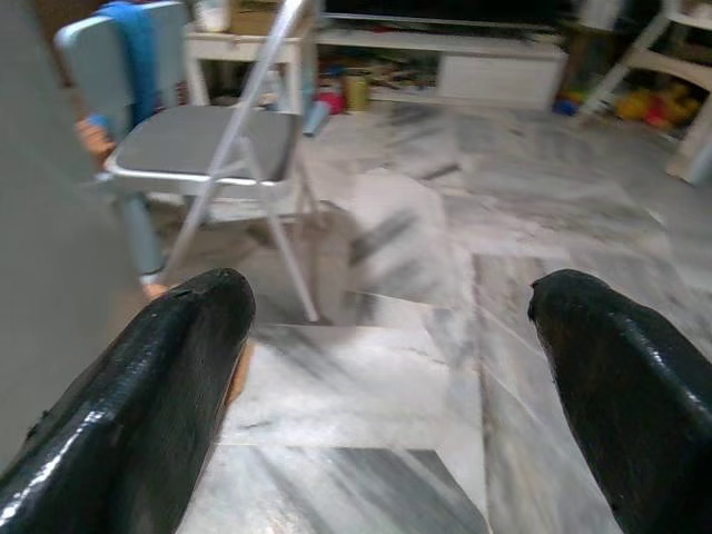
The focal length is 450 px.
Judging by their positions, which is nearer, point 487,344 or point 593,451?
point 593,451

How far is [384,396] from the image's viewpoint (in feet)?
3.18

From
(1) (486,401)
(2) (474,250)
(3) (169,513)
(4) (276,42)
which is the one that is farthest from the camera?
(2) (474,250)

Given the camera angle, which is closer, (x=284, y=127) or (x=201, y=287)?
(x=201, y=287)

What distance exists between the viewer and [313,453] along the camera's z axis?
0.88 metres

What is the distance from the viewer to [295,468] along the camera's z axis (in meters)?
0.85

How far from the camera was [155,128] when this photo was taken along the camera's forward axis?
1.02m

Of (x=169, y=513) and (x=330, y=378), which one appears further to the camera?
(x=330, y=378)

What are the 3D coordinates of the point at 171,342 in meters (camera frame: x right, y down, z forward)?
(-0.028, 0.012, 0.067)

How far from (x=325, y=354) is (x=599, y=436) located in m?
1.00

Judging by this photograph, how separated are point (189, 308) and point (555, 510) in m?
0.94

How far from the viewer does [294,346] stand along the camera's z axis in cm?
106.4

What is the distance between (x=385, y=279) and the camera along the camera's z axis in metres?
1.25

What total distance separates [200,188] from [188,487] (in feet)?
2.85

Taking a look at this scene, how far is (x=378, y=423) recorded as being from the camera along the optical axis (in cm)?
92.3

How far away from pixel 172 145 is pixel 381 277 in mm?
621

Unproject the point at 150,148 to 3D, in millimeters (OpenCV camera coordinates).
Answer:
(-434, -241, 944)

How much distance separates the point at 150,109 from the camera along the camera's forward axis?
1.06m

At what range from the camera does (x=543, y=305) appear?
9.5cm

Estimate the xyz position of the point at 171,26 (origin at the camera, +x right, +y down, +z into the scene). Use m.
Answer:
(-0.445, -0.571, 1.077)

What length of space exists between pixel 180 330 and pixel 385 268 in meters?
1.22

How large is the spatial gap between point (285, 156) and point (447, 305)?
0.56 metres

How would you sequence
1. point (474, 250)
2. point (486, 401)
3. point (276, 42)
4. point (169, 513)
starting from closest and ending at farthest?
1. point (169, 513)
2. point (276, 42)
3. point (486, 401)
4. point (474, 250)
